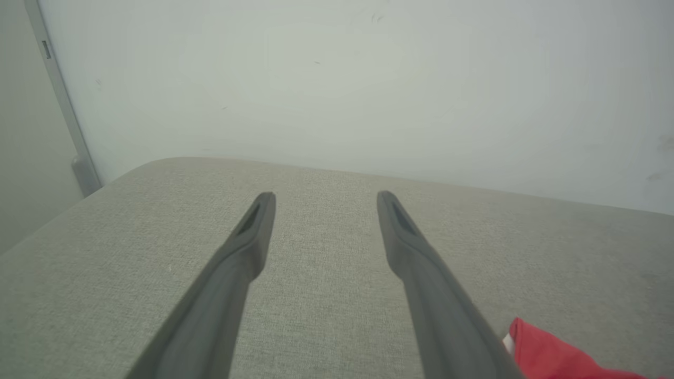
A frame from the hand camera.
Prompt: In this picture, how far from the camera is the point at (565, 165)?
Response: 23.6 inches

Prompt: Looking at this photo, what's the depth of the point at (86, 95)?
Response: 24.9 inches

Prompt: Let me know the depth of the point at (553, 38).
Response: 19.2 inches

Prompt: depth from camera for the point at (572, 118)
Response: 21.6 inches

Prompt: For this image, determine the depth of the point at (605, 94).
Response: 20.5 inches

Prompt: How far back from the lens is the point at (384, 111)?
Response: 22.9 inches

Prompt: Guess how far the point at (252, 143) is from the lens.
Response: 25.5 inches

